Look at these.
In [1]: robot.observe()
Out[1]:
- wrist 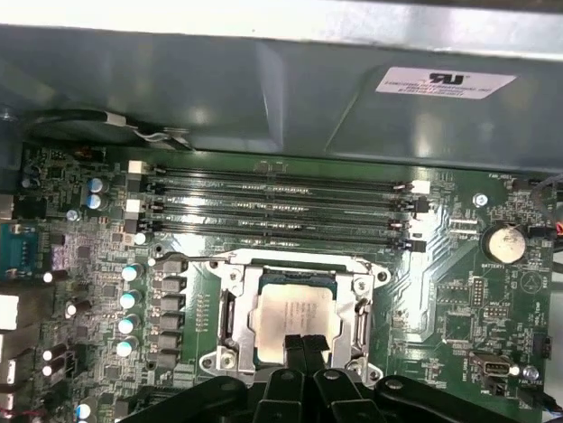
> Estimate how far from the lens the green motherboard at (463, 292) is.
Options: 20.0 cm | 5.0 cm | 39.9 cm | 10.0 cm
20.0 cm
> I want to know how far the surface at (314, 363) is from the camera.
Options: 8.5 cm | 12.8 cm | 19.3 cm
12.8 cm
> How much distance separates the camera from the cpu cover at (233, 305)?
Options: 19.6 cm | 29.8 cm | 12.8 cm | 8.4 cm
19.6 cm
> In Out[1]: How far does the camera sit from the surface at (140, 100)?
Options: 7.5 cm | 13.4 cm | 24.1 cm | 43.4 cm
13.4 cm
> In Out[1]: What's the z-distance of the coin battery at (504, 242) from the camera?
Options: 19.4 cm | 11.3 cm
19.4 cm
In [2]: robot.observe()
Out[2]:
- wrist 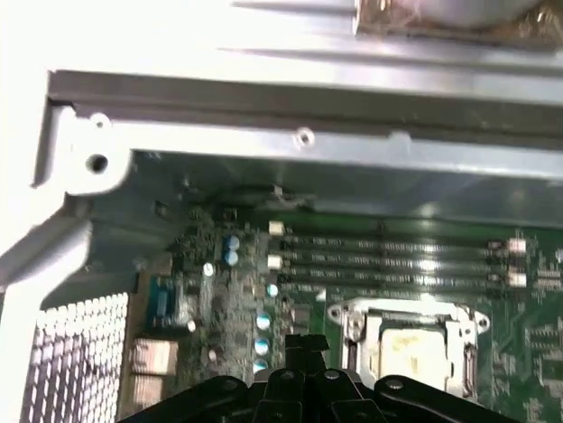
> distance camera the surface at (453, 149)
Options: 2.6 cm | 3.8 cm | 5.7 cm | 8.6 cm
8.6 cm
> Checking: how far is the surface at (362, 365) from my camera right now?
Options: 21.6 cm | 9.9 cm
21.6 cm
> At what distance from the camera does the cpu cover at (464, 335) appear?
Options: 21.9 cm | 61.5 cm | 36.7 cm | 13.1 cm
21.9 cm
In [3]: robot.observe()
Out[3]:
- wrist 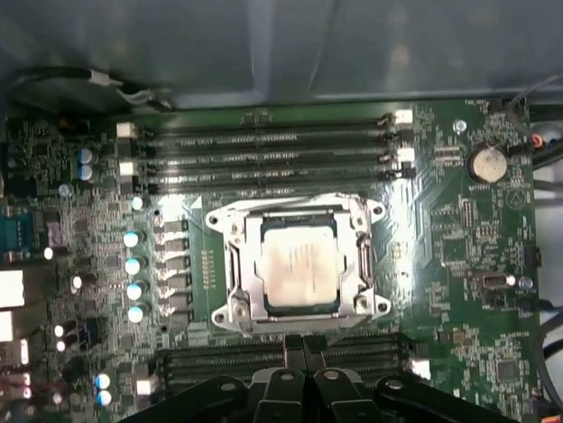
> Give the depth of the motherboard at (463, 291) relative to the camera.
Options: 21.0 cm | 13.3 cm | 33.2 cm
21.0 cm
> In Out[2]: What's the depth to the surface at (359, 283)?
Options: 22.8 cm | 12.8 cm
22.8 cm
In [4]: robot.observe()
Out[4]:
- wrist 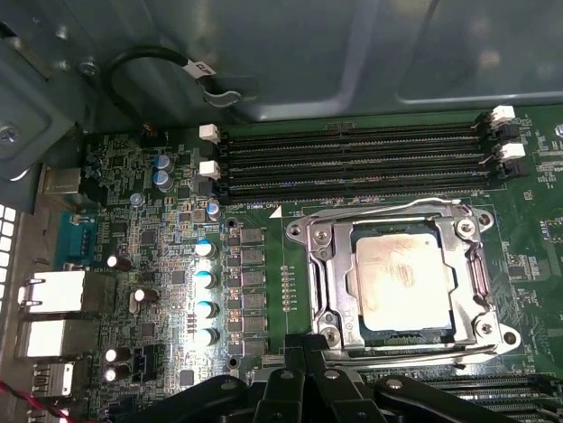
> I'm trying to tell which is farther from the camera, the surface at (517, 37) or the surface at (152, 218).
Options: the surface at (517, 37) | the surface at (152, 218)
the surface at (152, 218)
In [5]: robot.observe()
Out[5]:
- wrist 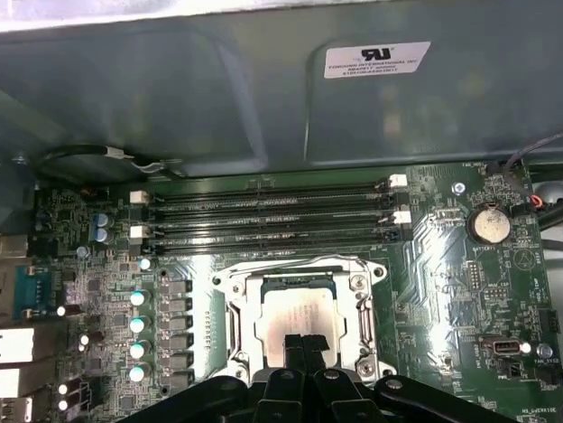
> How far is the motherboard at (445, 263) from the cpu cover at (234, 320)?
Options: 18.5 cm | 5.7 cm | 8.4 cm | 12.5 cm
12.5 cm
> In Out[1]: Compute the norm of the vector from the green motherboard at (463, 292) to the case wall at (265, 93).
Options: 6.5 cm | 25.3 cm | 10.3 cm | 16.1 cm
16.1 cm
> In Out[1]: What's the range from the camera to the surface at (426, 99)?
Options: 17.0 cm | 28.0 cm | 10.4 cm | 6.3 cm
10.4 cm
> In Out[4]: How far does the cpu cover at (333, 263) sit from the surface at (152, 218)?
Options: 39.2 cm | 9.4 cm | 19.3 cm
9.4 cm
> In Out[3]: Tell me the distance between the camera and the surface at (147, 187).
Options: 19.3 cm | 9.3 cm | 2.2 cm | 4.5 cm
19.3 cm
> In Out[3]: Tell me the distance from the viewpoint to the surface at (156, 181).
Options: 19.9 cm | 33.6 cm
19.9 cm
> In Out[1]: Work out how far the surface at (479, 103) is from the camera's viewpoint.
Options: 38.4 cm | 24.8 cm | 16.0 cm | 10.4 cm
10.4 cm
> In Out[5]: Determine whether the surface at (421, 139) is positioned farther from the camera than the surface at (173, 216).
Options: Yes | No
No
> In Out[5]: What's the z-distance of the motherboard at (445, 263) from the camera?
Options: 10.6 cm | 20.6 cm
20.6 cm
